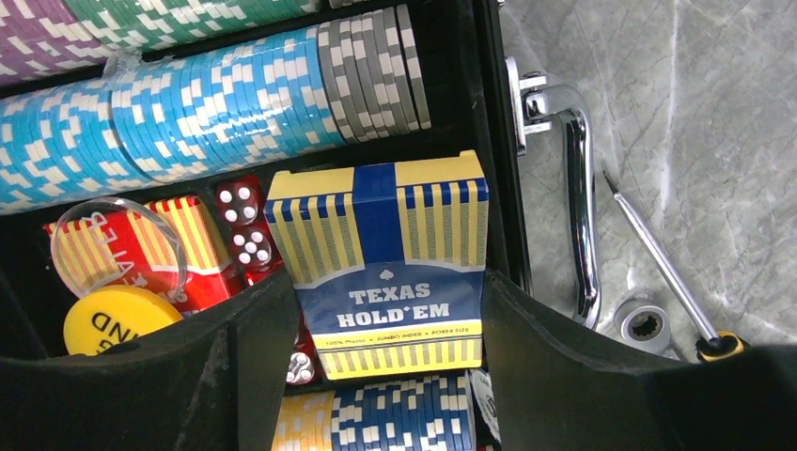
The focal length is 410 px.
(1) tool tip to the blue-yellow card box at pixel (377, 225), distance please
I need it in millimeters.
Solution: 36 mm, roughly.
